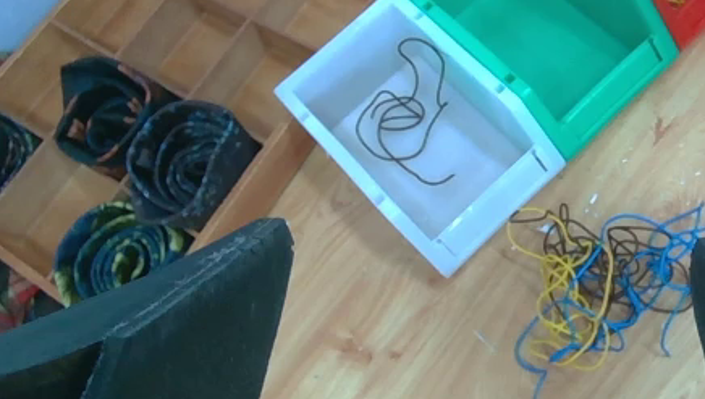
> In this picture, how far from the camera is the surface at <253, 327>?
137 millimeters
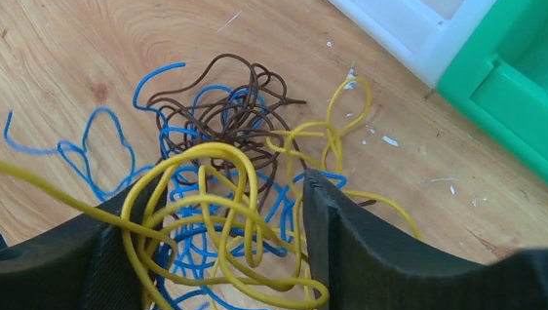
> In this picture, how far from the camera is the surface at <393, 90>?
232 millimeters
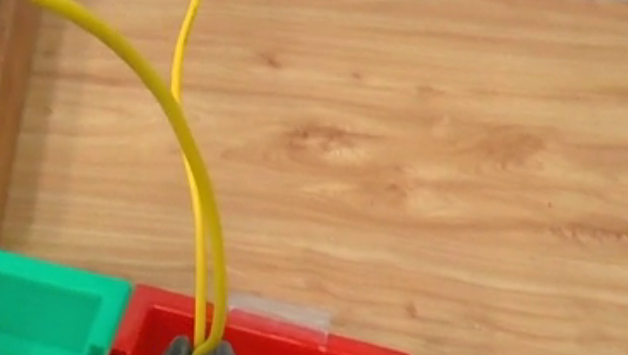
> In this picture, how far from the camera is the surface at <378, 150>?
458 millimeters
